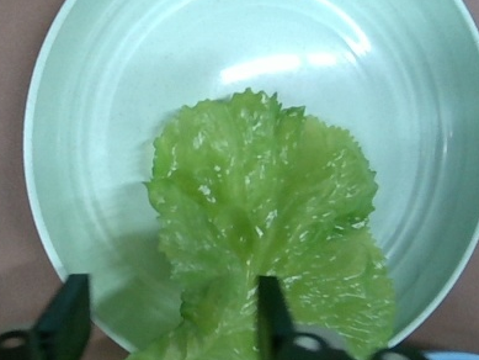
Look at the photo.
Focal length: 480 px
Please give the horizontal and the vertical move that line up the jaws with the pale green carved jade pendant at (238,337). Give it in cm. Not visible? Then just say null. null
What left/right and up/down correction puts the lettuce at (265,218) dead ahead of the jaws (cm)? Not visible? Then just say null. Right 3 centimeters / up 3 centimeters.
